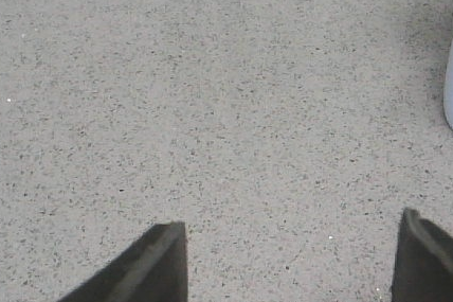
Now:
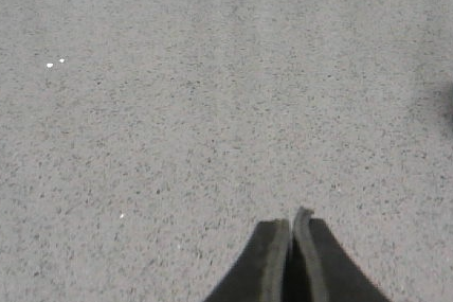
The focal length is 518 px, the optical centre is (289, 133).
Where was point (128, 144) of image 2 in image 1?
[110, 133]
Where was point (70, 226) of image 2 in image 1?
[55, 228]
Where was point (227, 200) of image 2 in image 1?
[211, 199]
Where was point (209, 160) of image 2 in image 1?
[192, 152]
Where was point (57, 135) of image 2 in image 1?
[36, 122]
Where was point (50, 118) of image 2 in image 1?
[27, 101]
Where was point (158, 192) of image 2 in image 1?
[141, 189]
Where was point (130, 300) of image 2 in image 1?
out of view
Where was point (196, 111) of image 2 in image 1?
[178, 93]
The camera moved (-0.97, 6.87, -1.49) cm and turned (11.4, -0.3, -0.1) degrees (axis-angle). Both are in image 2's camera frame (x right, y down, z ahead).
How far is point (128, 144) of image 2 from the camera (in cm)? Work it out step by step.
Same point in image 1: (110, 133)
Lens distortion: small
Corrected for the turn = (110, 133) rotated by (-11.4, 0.3, 0.1) degrees = (109, 237)
Parallax in y = 237 - 144 = 93 px
Pixels from centre = 237 - 133 = 104 px
Depth = (focal length * move down - pixels from centre * move ahead) / parallax = (518 * 6.87 - 104 * (-1.49)) / 93 = (3558.66 - (-154.96)) / 93 = 3713.62 / 93 = 39.9 cm
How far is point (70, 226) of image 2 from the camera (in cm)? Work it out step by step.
Same point in image 1: (55, 228)
Lens distortion: small
Corrected for the turn = (55, 228) rotated by (-11.4, 0.3, 0.1) degrees = (44, 339)
Parallax in y = 339 - 226 = 113 px
Pixels from centre = 339 - 133 = 206 px
Depth = (focal length * move down - pixels from centre * move ahead) / parallax = (518 * 6.87 - 206 * (-1.49)) / 113 = (3558.66 - (-306.94)) / 113 = 3865.6 / 113 = 34.2 cm
